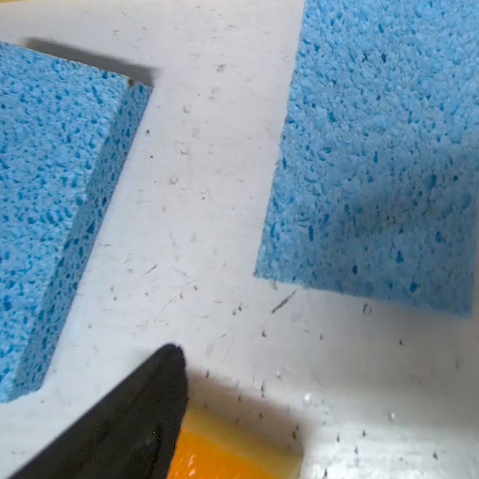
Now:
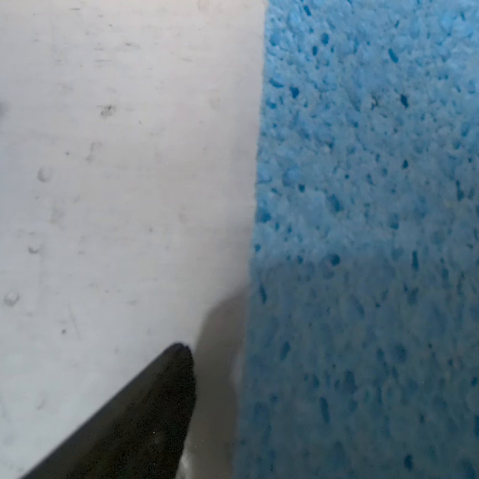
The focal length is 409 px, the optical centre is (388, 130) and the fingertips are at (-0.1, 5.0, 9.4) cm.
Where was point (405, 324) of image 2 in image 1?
[364, 193]
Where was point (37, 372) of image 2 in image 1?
[190, 221]
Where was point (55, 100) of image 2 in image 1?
[190, 63]
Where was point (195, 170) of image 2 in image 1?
[273, 101]
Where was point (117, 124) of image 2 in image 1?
[226, 76]
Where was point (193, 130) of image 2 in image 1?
[272, 76]
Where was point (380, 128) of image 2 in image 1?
[366, 74]
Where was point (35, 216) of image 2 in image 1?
[183, 133]
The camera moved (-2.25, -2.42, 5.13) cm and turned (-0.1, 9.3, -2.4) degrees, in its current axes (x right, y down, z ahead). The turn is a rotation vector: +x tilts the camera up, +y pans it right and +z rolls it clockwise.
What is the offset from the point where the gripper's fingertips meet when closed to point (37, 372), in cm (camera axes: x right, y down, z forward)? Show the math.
In image 1: (190, 221)
Lens distortion: small
Without the rotation = (190, 221) rotated by (0.1, -9.3, 2.4) degrees = (96, 219)
Shift in y = 219 - 372 = -153 px
Pixels from centre = 219 - 130 = 89 px
Depth = (focal length * move down - pixels from centre * move ahead) / shift = (409 * (-2.42) - 89 * 5.13) / (-153) = (-989.78 - 456.57) / (-153) = -1446.35 / (-153) = 9.5 cm
Right of the camera: about -8.2 cm
Down from the camera: about 5.3 cm
From the fingertips = (right, down, depth) - fingertips = (-8.2, 5.3, 9.5) - (-0.1, 5.0, 9.4) = (-8.1, 0.3, 0.1) cm
Between the fingers? no
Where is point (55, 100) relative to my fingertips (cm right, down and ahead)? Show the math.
In image 1: (190, 63)
Lens distortion: small, but non-square pixels can throw off triangulation
Depth by eye: about 11.2 cm
Right of the camera = (x - centre x) * depth / focal length = (55 - 388) * 11.2 / 409 = -9.1 cm
Down from the camera = (y - centre y) * depth / focal length = (100 - 130) * 11.2 / 409 = -0.8 cm
From the fingertips = (right, down, depth) - fingertips = (-9.1, -0.8, 11.2) - (-0.1, 5.0, 9.4) = (-9.0, -5.8, 1.8) cm
Between the fingers? no
